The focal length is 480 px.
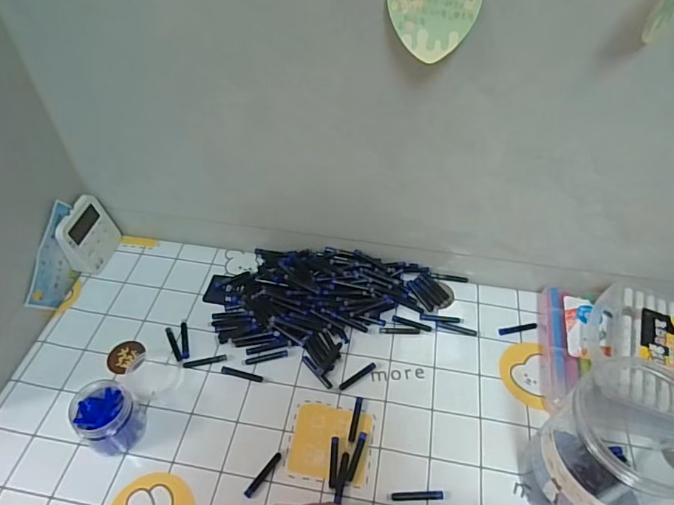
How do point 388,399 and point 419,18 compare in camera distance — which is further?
point 388,399

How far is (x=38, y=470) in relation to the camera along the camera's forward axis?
450mm

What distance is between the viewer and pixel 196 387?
512mm

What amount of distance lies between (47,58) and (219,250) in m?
0.284

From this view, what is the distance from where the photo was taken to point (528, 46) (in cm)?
39.4

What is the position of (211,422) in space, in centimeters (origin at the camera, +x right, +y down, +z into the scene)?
(-12.6, 17.1, 48.6)

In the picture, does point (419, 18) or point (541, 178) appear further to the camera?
point (541, 178)

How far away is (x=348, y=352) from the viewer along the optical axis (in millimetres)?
541

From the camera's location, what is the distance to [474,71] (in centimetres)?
41.5

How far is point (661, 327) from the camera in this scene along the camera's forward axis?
51.5cm

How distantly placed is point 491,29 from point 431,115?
8.7 centimetres

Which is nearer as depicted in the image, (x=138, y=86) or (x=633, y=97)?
(x=633, y=97)

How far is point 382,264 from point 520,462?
0.262 meters

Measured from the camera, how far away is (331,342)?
0.546m

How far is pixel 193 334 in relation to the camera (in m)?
0.553

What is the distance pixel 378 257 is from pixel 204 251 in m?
0.233

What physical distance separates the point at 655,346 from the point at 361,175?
35.2cm

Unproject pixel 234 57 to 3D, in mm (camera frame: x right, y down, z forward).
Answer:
(-97, -184, 457)

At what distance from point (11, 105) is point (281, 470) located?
459 mm

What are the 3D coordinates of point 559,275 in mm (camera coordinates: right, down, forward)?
(276, 29, 598)

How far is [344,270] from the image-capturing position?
1.909 feet
